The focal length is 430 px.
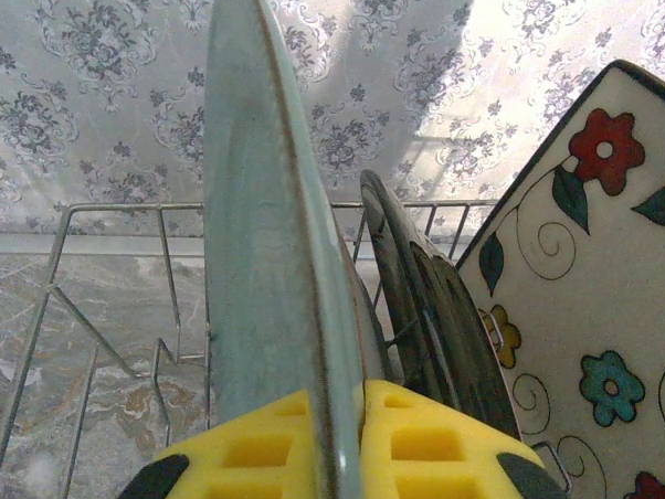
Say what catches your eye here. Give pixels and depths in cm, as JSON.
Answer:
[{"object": "square cream flower plate", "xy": [601, 266], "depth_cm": 22.3}, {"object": "dark round plate", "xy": [424, 299], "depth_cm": 12.1}]

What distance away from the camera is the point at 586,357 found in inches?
9.11

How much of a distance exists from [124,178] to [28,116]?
0.075 meters

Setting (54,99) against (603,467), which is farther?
(54,99)

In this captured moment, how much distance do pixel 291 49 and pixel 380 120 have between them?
9.1 cm

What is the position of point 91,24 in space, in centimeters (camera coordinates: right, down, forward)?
(-14.9, -13.8, 26.3)

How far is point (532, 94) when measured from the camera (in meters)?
0.342

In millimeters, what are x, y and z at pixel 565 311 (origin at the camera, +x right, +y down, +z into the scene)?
(133, 36, 245)

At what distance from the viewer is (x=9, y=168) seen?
32.9 cm

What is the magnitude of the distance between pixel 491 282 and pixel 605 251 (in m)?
0.087

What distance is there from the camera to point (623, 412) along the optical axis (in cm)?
21.0

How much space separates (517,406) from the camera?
0.274 metres

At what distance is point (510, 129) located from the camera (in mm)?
366

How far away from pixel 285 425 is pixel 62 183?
0.354 m

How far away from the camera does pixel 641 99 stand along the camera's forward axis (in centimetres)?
19.9

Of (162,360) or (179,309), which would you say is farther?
(179,309)

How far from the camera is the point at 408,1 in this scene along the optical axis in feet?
0.908

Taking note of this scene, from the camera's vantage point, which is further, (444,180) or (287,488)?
(444,180)
